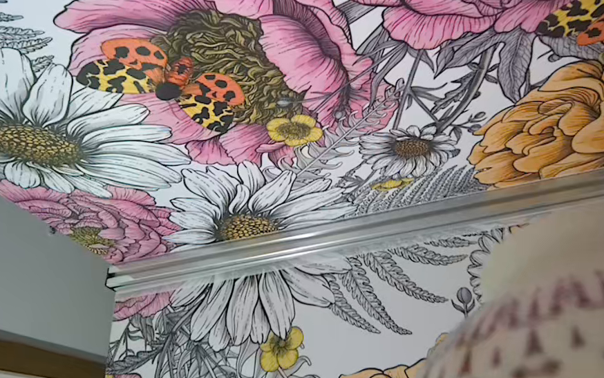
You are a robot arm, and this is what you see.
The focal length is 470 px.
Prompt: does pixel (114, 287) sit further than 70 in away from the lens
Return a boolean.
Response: false

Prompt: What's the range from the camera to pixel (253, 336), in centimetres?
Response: 72 cm

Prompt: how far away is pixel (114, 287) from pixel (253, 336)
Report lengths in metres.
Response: 0.26 m

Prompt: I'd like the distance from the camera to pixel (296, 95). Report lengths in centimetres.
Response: 47 cm

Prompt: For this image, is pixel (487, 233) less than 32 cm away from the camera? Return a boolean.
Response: false

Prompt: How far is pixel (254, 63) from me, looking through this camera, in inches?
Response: 17 in

